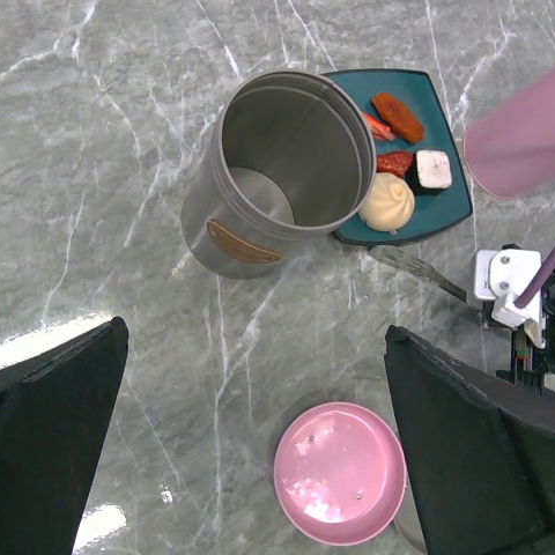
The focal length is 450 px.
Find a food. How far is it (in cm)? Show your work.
Location: (401, 120)
Edge pixels: (376, 95), (420, 139)
Apparent size = sqrt((420 - 376)^2 + (139 - 95)^2) = 62 px
Actual size ≈ 6.6 cm
Distance from the camera = focal length * actual size / apparent size = 450 * 6.6 / 62 = 47.9 cm
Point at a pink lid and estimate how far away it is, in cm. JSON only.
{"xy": [339, 463], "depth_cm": 39.5}
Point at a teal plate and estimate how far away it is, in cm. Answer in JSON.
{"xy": [442, 211], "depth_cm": 47.5}
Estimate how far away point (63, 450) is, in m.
0.11
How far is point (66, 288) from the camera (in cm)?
36.2
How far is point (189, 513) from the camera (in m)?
0.36
